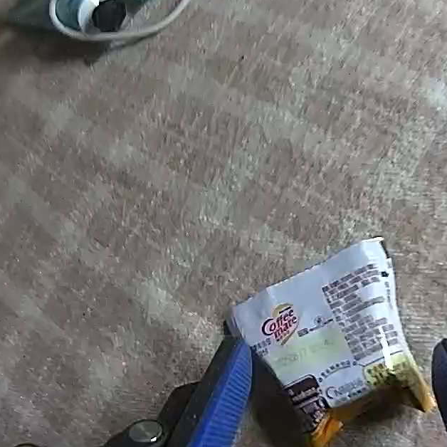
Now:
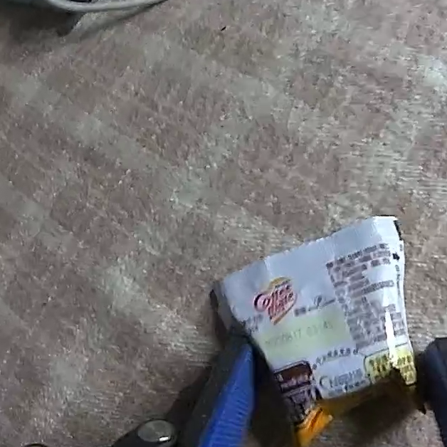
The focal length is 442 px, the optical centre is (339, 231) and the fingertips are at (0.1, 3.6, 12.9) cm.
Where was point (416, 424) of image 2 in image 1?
[426, 418]
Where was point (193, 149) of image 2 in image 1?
[218, 171]
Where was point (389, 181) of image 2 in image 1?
[397, 197]
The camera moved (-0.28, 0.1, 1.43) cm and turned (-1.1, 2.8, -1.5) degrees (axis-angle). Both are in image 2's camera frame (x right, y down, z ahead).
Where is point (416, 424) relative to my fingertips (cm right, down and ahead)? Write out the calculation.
Same point in image 1: (426, 418)
Lens distortion: noticeable, but triangulation still works here
Corrected for the turn = (426, 418) rotated by (1.1, -2.8, 1.5) degrees = (398, 409)
Shift in x = 398 - 416 = -18 px
Pixels from centre = 398 - 339 = 59 px
Depth = (focal length × move right - pixels from centre × move ahead) / shift = (442 × (-0.28) - 59 × 1.43) / (-18) = (-123.76 - 84.37) / (-18) = -208.13 / (-18) = 11.6 cm
Right of the camera ≈ 2.2 cm
Down from the camera ≈ 5.5 cm
Offset = (right, down, depth) - fingertips = (2.2, 5.5, 11.6) - (0.1, 3.6, 12.9) = (2.1, 1.9, -1.3) cm
Is that point where the fingertips would close? maybe
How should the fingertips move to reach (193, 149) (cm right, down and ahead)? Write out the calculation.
Same point in image 1: (218, 171)
Lens distortion: too large to triangulate
Estimated depth ≈ 13.6 cm
Right of the camera ≈ -4.7 cm
Down from the camera ≈ -2.7 cm
Offset = (right, down, depth) - fingertips = (-4.7, -2.7, 13.6) - (0.1, 3.6, 12.9) = (-4.8, -6.3, 0.7) cm
Is that point where the fingertips would close? no
